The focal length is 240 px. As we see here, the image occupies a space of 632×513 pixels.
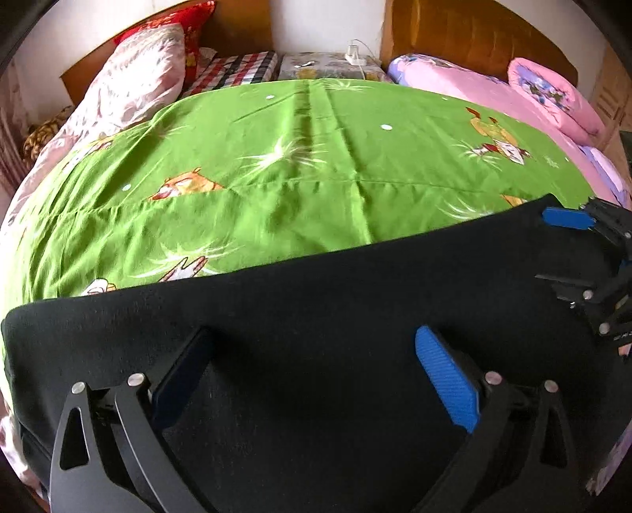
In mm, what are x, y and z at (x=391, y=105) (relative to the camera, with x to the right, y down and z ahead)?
(96, -193, 250)

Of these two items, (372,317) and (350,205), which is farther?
(350,205)

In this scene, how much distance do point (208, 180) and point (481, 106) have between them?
0.46 metres

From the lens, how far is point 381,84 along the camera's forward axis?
0.29 m

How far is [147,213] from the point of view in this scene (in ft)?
0.52

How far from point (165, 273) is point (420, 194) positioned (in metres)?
0.19

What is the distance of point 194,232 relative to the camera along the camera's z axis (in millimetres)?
149

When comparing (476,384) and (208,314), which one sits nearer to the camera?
(476,384)

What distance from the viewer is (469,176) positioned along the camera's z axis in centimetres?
18.6

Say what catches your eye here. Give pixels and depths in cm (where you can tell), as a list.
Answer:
- green sheet [316,157]: 18.6 cm
- red pillow [189,23]
- pants [316,315]: 11.7 cm

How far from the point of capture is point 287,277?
0.13m

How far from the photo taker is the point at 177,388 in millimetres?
69

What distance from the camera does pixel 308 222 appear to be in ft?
0.50

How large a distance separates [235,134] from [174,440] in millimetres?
249

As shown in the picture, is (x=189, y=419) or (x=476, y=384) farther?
(x=189, y=419)

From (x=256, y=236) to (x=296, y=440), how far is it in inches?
4.55

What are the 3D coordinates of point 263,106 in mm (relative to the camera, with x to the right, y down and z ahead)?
(-60, -180, 241)

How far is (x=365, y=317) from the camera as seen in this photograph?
0.382 ft
